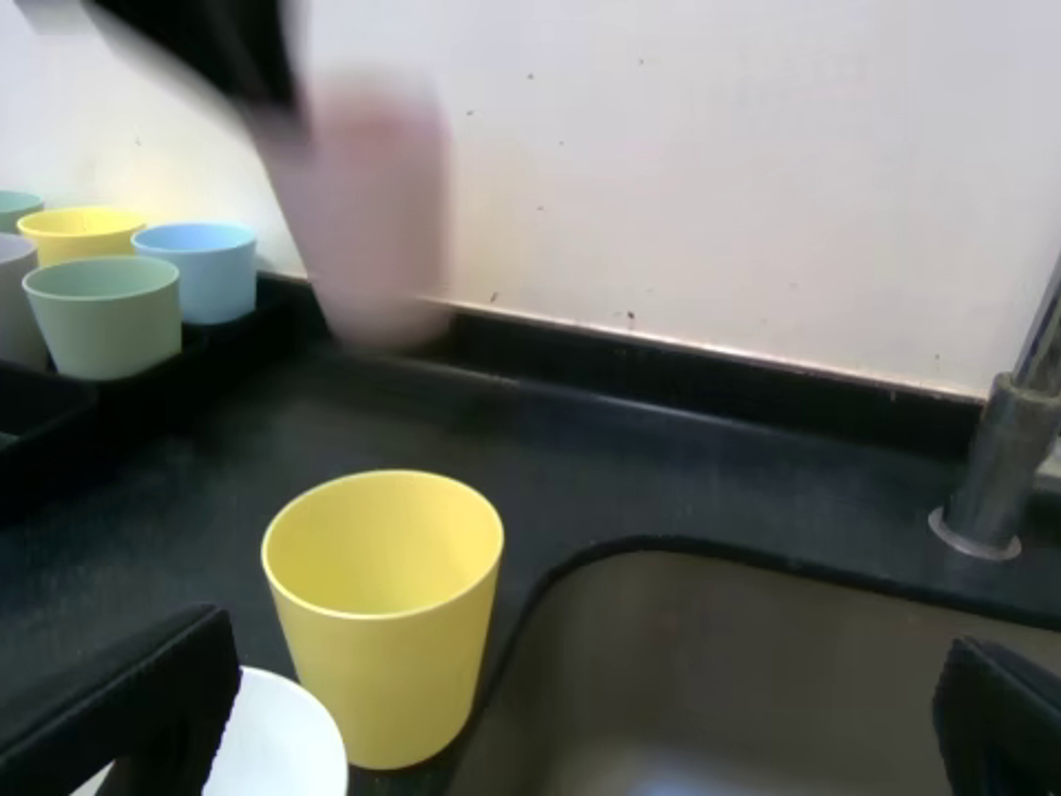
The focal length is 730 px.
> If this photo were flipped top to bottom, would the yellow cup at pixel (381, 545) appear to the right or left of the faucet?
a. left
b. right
a.
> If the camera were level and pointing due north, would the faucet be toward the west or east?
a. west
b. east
b.
